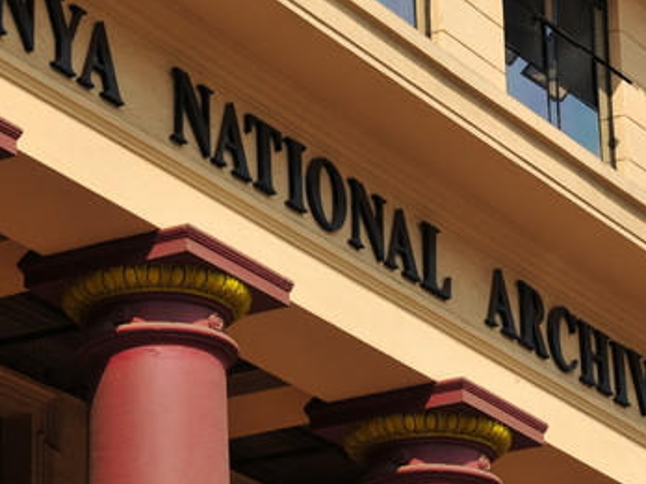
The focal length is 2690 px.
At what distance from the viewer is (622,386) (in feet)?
80.6

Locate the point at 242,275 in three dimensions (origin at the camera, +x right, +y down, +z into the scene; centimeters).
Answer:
(-59, 24, 1959)

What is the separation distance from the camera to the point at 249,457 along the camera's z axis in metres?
25.7

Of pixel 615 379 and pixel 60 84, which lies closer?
pixel 60 84

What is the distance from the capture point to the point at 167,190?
19.4 m

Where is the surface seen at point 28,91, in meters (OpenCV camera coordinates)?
(-2.00, -1.02, 18.29)

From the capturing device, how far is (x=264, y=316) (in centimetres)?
2072

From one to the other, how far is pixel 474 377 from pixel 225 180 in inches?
140

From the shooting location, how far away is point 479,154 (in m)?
22.2

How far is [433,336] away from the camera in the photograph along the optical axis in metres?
22.2

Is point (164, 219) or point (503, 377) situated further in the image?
point (503, 377)

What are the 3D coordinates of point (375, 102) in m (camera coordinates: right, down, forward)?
(0.42, -1.10, 21.32)

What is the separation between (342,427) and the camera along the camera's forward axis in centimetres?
2237

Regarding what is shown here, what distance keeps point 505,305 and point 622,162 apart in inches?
114

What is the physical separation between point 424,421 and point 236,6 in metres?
4.19

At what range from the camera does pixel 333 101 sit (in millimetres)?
21117

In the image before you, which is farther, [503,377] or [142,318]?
[503,377]

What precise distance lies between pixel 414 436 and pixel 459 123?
2.59m

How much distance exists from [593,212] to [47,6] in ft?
21.3

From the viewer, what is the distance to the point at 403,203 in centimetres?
2225

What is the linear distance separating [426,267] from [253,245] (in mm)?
2473
